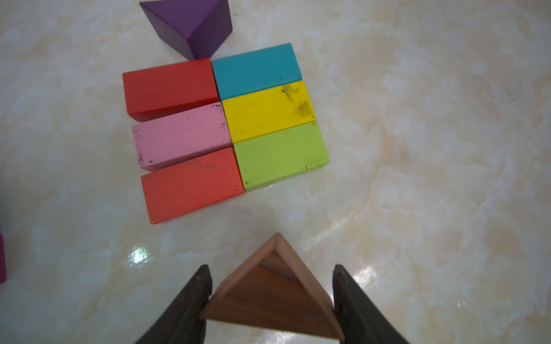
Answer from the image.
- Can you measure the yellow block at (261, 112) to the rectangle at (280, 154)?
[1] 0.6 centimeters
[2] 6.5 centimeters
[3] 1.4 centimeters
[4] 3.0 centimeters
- [4]
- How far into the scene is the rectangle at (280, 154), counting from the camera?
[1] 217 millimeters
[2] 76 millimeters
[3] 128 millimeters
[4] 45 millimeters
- [3]
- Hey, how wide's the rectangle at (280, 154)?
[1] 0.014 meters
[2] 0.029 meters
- [2]
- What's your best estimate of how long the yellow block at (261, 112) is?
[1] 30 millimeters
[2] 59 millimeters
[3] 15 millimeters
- [2]
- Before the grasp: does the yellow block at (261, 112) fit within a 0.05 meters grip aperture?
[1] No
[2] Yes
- [2]
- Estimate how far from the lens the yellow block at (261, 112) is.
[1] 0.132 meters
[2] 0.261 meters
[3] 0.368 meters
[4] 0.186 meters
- [1]
